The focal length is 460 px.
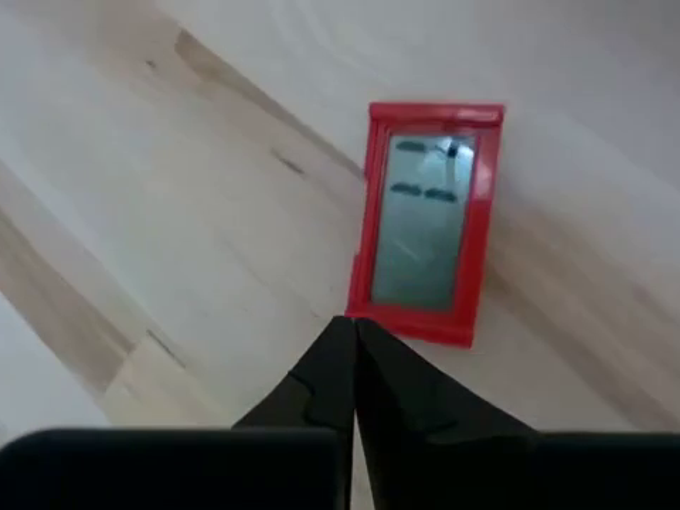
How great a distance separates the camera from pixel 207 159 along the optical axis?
15.5 centimetres

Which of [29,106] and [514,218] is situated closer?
[514,218]

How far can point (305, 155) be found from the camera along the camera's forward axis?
5.74 inches

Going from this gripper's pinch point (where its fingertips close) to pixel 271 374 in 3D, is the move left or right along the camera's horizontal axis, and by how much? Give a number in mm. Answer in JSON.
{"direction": "left", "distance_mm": 26}

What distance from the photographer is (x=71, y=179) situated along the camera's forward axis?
0.564 ft

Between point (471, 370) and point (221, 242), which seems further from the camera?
point (221, 242)

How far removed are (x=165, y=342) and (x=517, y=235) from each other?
0.400 feet

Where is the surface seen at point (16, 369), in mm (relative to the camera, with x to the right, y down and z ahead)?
(-135, 48, 182)

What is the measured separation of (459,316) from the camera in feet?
0.40

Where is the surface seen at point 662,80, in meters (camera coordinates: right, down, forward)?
(0.081, -0.044, 0.120)

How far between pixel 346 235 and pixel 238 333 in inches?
1.96

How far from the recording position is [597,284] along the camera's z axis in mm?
125

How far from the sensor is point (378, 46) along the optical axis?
0.455ft

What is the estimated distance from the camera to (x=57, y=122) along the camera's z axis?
17.3cm

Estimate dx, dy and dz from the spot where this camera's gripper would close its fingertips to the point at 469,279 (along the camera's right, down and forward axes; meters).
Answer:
(0.029, -0.013, 0.011)

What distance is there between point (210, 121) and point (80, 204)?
6.4 cm

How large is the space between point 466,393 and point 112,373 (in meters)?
0.15

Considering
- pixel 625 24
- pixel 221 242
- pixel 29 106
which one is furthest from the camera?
pixel 29 106

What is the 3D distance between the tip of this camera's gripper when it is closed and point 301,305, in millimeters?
41

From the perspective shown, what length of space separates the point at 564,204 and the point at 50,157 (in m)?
0.18

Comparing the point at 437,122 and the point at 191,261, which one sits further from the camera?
the point at 191,261

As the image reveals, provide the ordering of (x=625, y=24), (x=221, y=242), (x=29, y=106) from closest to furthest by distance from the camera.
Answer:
1. (x=625, y=24)
2. (x=221, y=242)
3. (x=29, y=106)

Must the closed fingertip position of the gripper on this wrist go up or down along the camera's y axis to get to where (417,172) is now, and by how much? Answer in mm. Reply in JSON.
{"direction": "up", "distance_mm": 41}

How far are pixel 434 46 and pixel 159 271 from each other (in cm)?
11.7

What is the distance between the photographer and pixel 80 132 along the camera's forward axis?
17.0 cm

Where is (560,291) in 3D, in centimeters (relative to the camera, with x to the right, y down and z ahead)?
(5.9, 1.0, 12.7)

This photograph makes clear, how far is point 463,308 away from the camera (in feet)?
0.40
